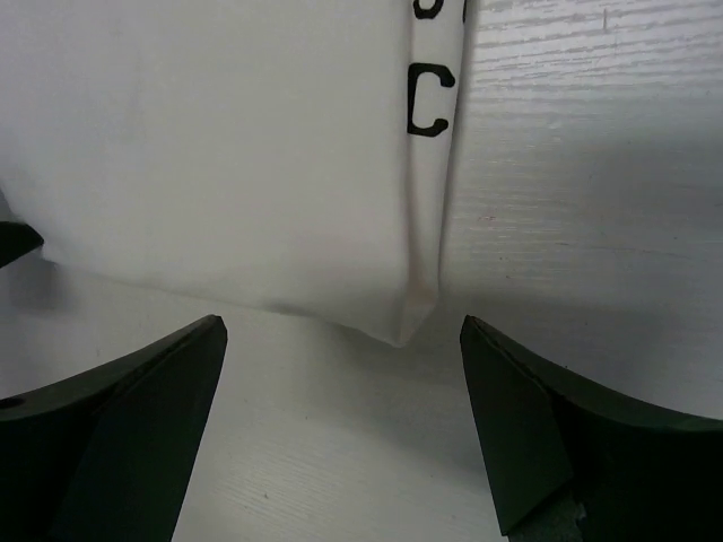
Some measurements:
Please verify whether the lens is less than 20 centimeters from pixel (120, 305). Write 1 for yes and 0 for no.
0

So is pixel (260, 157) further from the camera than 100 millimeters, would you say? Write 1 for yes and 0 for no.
1

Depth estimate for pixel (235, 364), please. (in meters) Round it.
0.23 meters

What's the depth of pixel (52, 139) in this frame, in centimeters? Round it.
23 centimeters

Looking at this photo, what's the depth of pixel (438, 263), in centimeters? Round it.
16 centimeters

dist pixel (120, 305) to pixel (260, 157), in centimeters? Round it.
14 centimeters

